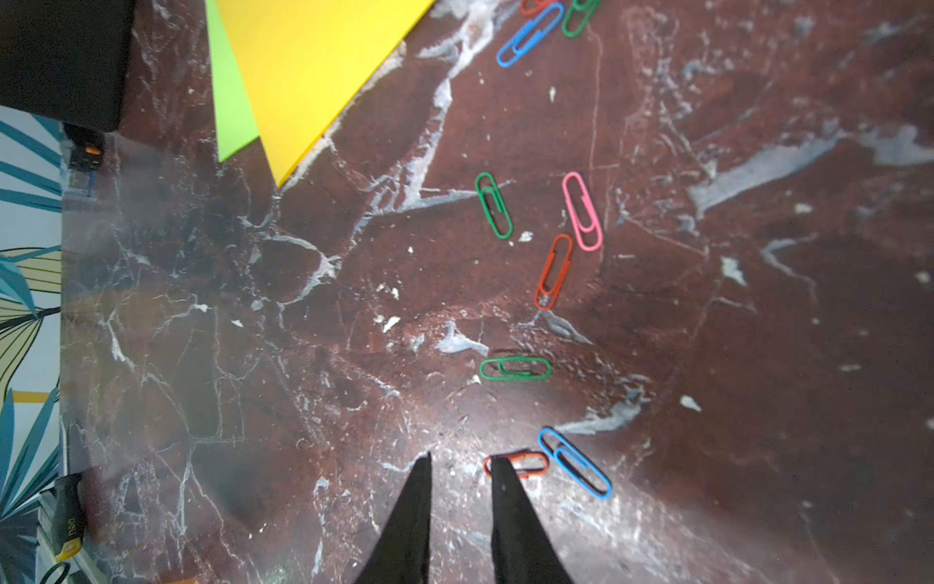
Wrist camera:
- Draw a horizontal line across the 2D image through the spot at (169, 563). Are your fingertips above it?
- yes
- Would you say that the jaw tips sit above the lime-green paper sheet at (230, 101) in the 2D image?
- no
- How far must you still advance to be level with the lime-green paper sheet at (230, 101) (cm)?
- approx. 20.5 centimetres
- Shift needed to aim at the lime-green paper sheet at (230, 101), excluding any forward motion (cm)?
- 16.8 centimetres to the left, then 9.4 centimetres up
